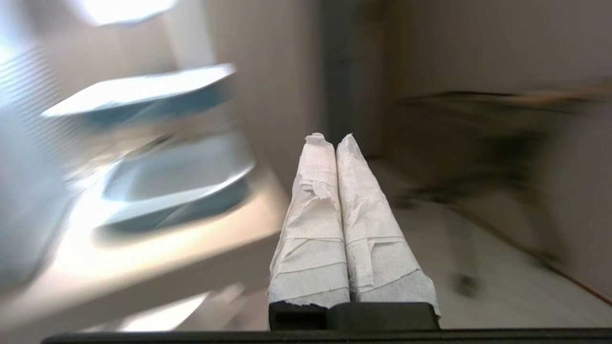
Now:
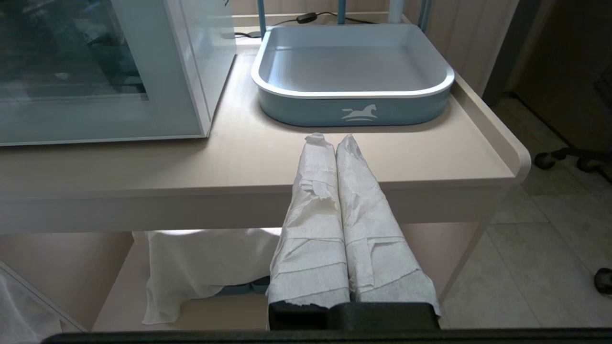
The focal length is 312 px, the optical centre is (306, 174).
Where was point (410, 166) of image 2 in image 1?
[216, 238]
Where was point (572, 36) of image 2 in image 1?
[396, 106]
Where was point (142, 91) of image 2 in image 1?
out of view
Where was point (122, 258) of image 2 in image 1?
out of view
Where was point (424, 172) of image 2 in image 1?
[225, 240]
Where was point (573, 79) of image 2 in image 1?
[408, 135]
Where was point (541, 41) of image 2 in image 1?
[381, 112]
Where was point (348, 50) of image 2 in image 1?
[190, 158]
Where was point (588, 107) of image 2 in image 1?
[424, 154]
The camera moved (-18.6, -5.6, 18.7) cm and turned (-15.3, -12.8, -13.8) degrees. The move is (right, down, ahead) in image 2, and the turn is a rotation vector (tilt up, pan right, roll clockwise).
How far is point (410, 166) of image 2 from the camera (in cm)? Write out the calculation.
Same point in image 1: (216, 238)
Lens distortion: small
With the camera's turn undone = (216, 238) rotated by (15.3, 12.8, 13.8) degrees = (286, 139)
Shift in x = 286 - 410 = -124 px
Pixels from centre = 286 - 306 = -20 px
Depth = (focal length · move right - pixels from centre · move ahead) / shift = (312 · (-18.6) - (-20) · 18.7) / (-124) = (-5803.2 - (-374)) / (-124) = -5429.2 / (-124) = 43.8 cm
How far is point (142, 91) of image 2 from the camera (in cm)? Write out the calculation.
Same point in image 1: out of view, so can't triangulate
Depth by eye ≈ 41.8 cm
